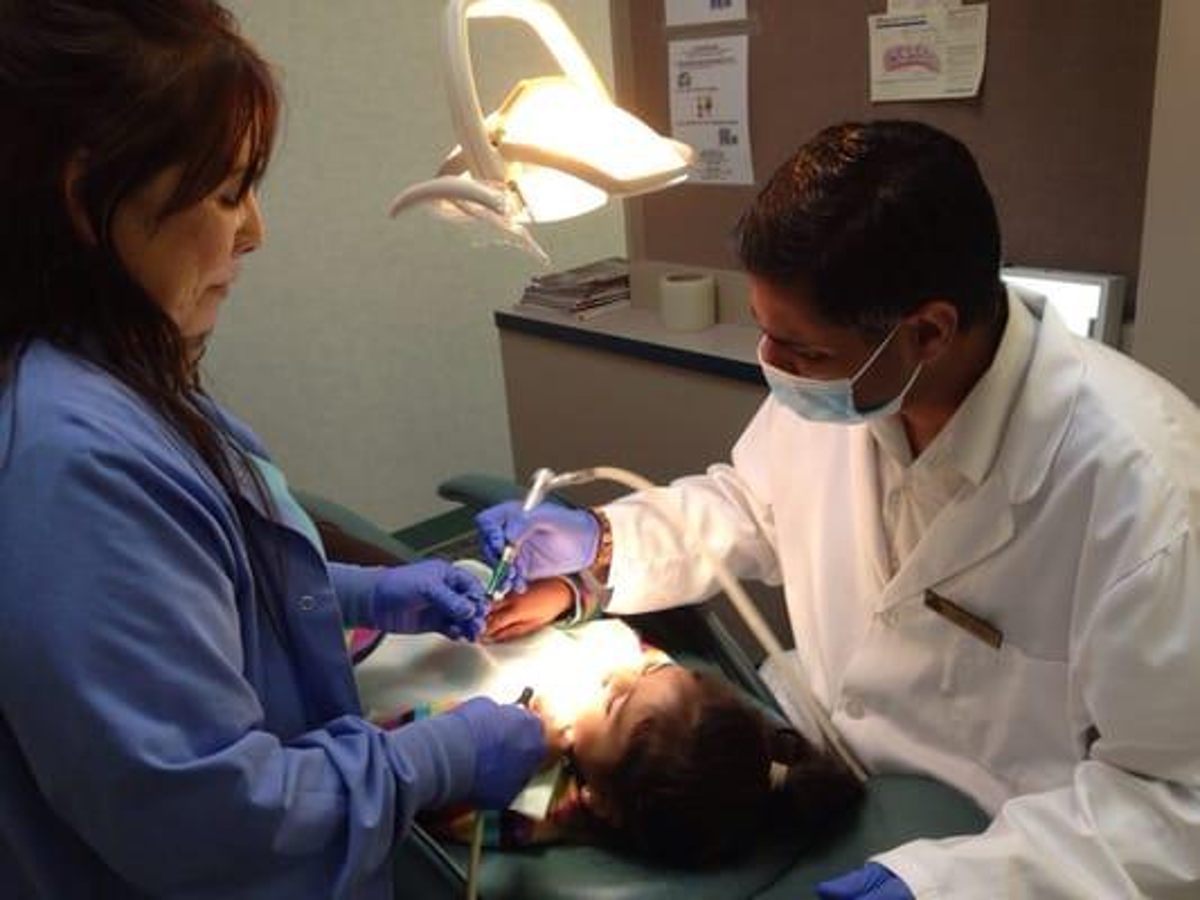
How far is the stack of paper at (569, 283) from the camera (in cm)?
257.0
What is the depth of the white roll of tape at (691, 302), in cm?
229.5
